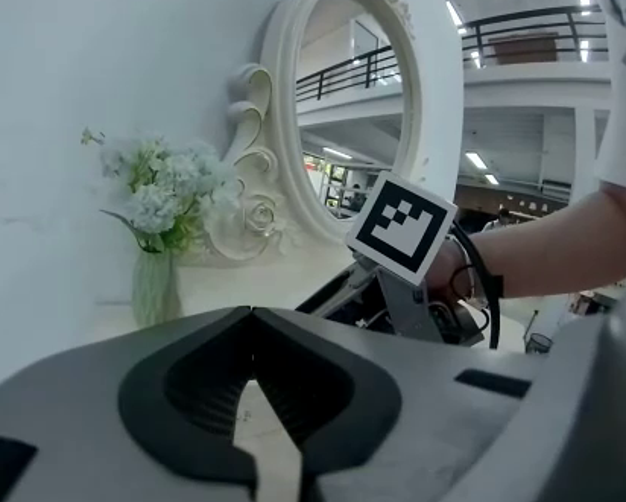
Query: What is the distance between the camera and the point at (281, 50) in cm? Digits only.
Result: 27.1
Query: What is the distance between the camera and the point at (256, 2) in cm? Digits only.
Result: 25.0
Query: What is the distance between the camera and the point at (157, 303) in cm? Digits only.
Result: 26.5
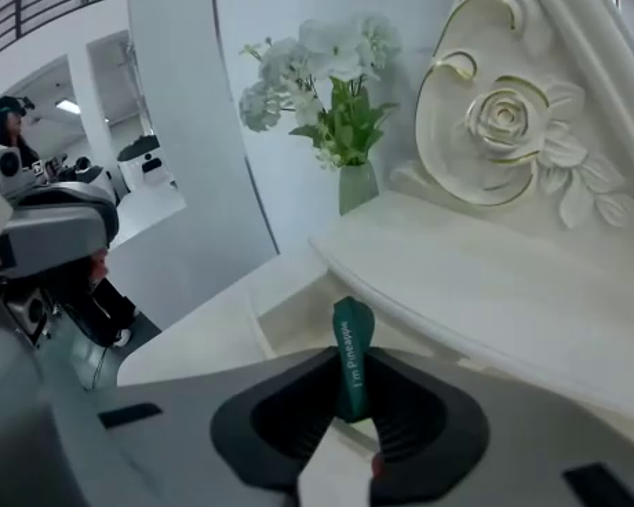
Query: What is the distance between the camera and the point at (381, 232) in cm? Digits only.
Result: 18.1
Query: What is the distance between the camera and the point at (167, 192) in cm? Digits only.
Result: 82.4
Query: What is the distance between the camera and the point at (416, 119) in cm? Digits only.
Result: 15.6
